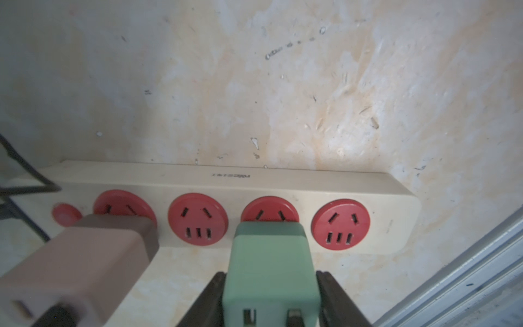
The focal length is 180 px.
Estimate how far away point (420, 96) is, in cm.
11.4
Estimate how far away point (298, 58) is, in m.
0.105
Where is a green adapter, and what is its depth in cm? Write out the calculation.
Location: (271, 263)
Edge pixels: (226, 273), (315, 273)
Span in pixels = 315 - 226 = 89 px
Real span: about 3.9 cm
Distance from the camera = focal length * real span / span in pixels = 180 * 3.9 / 89 = 7.9 cm
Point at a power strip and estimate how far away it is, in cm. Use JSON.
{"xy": [283, 181], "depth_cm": 11.4}
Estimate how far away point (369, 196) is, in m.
0.108
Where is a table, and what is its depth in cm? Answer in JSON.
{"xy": [283, 84], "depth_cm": 11.1}
